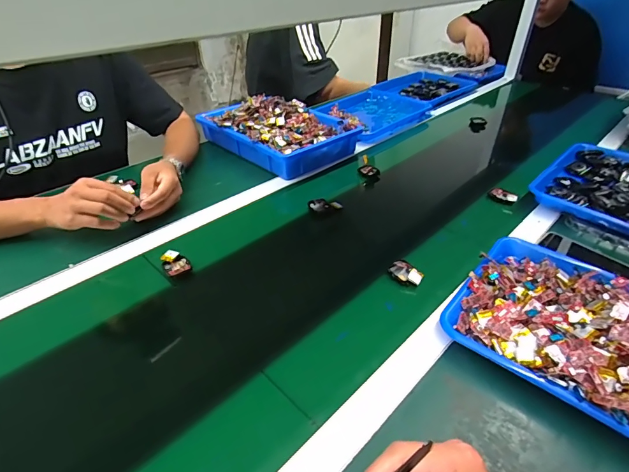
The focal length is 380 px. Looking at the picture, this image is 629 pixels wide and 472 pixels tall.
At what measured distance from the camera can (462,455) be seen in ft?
0.876

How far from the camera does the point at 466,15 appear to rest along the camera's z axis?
1.659 m

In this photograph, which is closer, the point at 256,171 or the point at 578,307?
the point at 578,307

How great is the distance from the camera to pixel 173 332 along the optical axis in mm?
987

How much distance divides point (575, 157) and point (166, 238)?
88.3cm

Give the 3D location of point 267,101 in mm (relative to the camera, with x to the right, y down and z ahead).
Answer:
(-120, -345, 977)

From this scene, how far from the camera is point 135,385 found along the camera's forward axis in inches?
37.14

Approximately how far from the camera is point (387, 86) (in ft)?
4.214

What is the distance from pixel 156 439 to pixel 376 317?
2.492ft

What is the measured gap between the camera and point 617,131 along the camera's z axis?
0.994 m

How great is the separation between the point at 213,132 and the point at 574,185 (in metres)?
0.791

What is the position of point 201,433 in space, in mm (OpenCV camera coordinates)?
(-113, 196, 378)

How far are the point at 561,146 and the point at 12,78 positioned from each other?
4.026 feet

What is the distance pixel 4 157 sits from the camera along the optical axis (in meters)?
0.703

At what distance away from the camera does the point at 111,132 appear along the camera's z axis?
2.756 feet

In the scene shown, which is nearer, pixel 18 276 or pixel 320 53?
pixel 18 276

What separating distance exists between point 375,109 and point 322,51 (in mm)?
274

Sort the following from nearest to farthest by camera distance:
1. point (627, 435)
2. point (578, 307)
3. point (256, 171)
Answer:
point (627, 435), point (578, 307), point (256, 171)

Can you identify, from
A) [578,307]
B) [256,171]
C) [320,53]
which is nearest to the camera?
[578,307]

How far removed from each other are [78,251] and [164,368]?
376 millimetres

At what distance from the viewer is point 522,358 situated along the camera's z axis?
0.422 metres

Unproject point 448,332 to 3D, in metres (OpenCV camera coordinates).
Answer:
(0.160, 0.114, 0.452)
